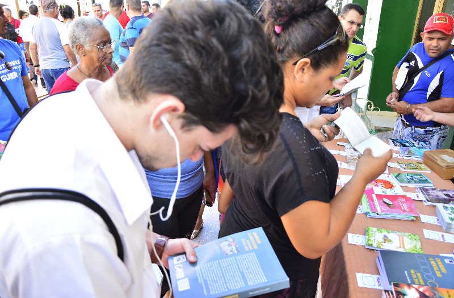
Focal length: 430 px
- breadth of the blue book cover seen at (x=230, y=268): 117 millimetres
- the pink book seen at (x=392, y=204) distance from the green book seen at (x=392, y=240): 188 millimetres
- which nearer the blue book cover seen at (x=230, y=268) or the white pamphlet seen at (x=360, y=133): the blue book cover
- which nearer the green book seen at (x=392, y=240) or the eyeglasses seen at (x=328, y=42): the eyeglasses
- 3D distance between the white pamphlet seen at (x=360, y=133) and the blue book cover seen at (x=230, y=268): 527 millimetres
